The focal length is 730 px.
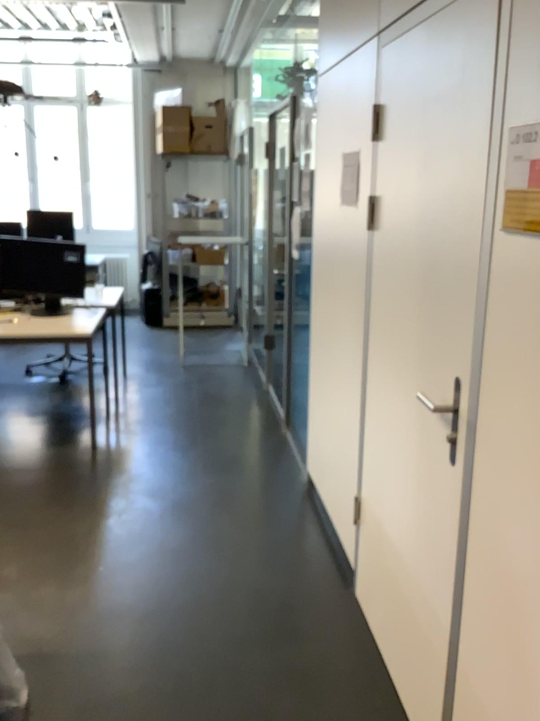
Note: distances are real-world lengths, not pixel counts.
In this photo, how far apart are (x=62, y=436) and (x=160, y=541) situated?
1.51 metres

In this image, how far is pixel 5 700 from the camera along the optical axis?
2.17 metres

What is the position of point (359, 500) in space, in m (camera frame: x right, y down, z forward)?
(0.34, 0.53, 2.78)

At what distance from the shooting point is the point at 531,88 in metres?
1.40

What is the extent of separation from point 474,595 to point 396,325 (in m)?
0.90

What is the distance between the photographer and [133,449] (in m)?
4.36

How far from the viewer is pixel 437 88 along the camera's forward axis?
1.91 meters

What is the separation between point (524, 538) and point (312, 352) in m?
2.26

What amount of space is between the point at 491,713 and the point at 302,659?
37.7 inches

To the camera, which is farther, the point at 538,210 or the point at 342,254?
the point at 342,254

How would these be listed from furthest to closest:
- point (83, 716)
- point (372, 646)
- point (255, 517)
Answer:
point (255, 517) > point (372, 646) > point (83, 716)

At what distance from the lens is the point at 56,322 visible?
4480 mm

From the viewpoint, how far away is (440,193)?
75.6 inches

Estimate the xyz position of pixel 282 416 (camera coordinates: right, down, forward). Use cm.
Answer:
(8, 37, 483)

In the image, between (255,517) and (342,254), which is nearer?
(342,254)

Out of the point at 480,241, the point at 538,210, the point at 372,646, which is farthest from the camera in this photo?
the point at 372,646

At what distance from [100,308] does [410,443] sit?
2.93 meters

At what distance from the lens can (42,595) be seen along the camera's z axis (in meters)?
2.86

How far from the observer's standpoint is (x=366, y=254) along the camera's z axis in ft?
8.49

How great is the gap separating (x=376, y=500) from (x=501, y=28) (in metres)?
1.59

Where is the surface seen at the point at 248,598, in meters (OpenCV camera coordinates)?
(-0.08, 0.93, 2.85)

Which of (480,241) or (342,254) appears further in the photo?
(342,254)

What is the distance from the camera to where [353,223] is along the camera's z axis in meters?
3.10
